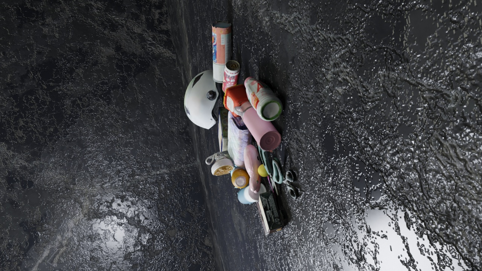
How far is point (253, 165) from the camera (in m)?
1.11
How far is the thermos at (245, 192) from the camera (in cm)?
126.5
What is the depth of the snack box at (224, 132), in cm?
148.9
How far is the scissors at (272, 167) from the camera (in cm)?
99.2
